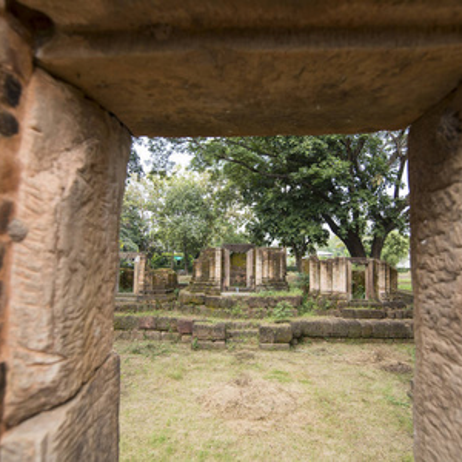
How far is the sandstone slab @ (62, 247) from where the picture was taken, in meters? 0.864 m
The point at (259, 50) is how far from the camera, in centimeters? 82.9 cm
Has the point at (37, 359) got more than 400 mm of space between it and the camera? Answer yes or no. yes
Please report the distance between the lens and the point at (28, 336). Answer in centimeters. 83.0 cm
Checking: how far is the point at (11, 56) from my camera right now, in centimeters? 81.5 cm
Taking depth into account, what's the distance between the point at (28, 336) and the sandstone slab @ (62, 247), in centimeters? 23.1 cm
